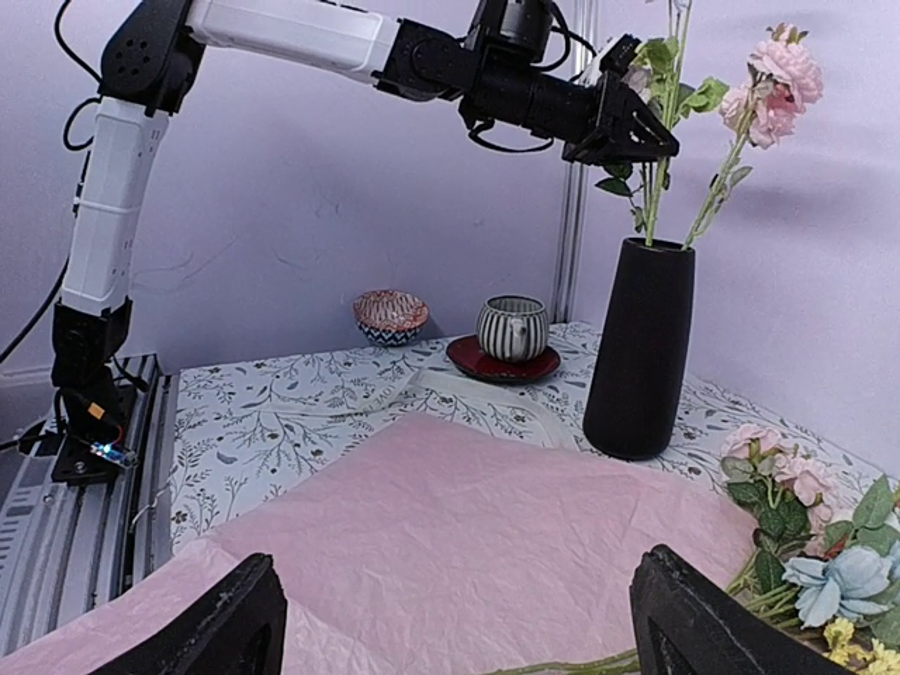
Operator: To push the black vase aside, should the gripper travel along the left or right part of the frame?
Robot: right
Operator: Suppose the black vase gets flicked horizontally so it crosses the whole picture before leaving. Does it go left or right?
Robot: left
